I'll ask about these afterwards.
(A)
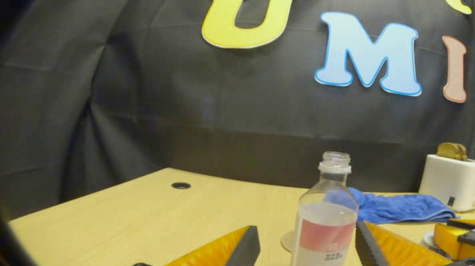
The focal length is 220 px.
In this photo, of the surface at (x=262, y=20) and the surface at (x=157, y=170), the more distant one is the surface at (x=157, y=170).
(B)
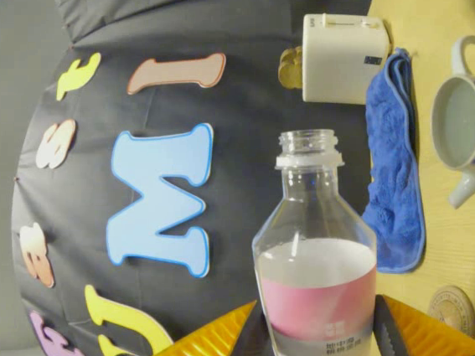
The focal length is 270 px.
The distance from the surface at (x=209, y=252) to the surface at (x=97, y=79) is 61 centimetres.
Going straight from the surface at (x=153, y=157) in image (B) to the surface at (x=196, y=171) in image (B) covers 12 centimetres.
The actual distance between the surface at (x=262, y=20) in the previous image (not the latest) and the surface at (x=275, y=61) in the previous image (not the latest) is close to 18 centimetres.
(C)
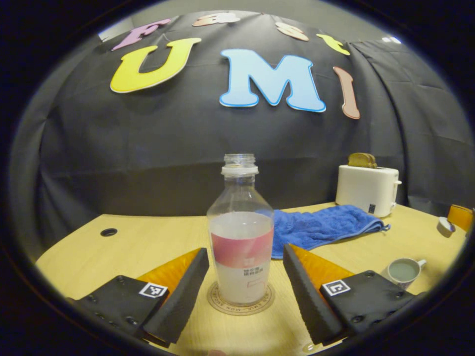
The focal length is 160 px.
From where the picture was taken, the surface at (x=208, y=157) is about 47 centimetres away.
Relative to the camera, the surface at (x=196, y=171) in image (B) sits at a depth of 57 centimetres.
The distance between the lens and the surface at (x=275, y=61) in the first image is 62 centimetres.
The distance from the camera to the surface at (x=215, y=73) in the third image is 41 centimetres.
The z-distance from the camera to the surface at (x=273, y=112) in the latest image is 46 centimetres.
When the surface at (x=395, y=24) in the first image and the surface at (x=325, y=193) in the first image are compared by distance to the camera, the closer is the surface at (x=325, y=193) in the first image.
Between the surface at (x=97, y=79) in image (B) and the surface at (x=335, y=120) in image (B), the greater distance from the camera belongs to the surface at (x=97, y=79) in image (B).
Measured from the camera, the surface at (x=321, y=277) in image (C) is 7 centimetres away.
